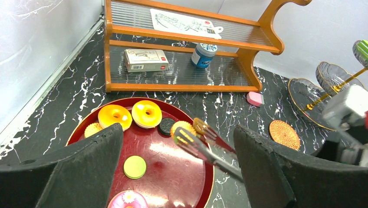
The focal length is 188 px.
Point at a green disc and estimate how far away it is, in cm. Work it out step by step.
Location: (135, 166)
Edges: (134, 155), (134, 179)
Span in the image = 179 - 155 = 24 px
Real span ≈ 4.5 cm
Depth = focal length × real span / span in the image = 188 × 4.5 / 24 = 35.2 cm
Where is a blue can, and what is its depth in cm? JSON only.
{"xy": [204, 53], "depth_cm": 57.0}
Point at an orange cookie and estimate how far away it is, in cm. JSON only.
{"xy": [182, 125], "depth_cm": 32.6}
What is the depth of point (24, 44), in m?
0.37
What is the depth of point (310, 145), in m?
0.59
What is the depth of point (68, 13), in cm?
48.4
